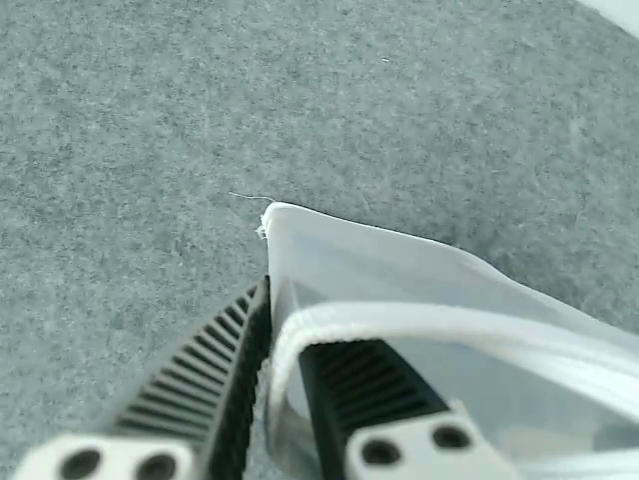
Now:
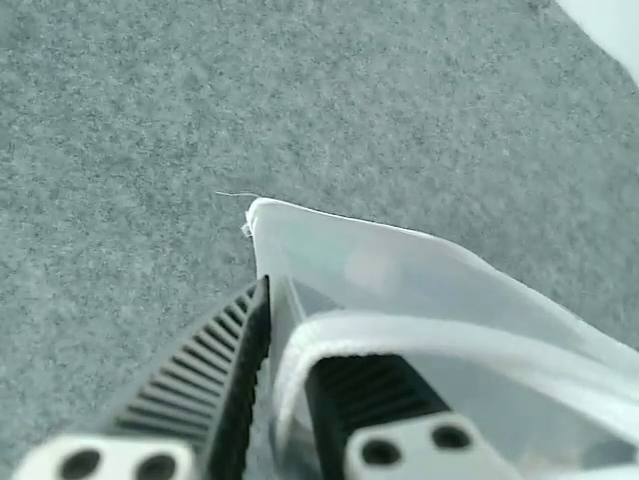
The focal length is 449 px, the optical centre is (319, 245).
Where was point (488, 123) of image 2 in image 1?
[368, 43]
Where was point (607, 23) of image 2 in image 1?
out of view
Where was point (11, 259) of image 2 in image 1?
out of view
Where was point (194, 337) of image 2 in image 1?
on the gripper
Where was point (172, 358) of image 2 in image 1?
on the gripper
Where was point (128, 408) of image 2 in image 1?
on the gripper
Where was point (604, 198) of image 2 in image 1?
[502, 81]
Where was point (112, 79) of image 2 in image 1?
out of view
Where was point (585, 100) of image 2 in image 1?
out of view
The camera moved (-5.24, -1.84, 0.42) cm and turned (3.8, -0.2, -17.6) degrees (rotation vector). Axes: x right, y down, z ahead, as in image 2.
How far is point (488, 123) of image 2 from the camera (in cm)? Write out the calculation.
Match in image 1: (368, 43)
Lens distortion: small
Corrected for the turn = (368, 43) rotated by (-3.8, 0.2, 17.6) degrees = (421, 101)
Shift in x = 421 - 488 = -67 px
Pixels from centre = 421 - 319 = 102 px
Depth = (focal length * move right - pixels from centre * move ahead) / shift = (449 * (-5.24) - 102 * 0.42) / (-67) = (-2352.76 - 42.84) / (-67) = -2395.6 / (-67) = 35.8 cm
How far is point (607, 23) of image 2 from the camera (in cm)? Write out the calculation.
Match in image 1: out of view, so can't triangulate
Depth ~ 38.7 cm
